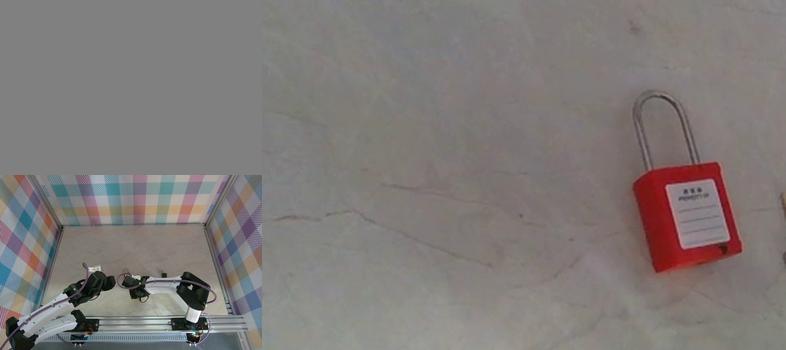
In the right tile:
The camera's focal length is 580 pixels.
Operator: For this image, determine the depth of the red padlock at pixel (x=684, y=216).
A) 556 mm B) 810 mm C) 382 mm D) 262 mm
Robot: D)
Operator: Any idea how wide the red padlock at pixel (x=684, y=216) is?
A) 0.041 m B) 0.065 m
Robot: A)
